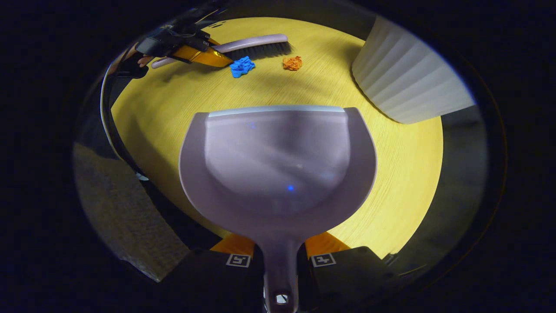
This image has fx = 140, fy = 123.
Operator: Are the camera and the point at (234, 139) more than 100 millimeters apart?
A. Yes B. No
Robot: A
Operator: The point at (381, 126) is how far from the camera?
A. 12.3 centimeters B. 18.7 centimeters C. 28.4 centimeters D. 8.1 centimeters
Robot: B
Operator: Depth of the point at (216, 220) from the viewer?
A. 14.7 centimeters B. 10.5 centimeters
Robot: B
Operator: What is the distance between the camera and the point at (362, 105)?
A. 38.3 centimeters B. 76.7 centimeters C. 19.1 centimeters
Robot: C
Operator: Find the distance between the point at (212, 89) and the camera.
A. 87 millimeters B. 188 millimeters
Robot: B
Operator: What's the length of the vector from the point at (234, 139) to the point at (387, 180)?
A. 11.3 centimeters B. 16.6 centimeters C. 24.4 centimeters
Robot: C
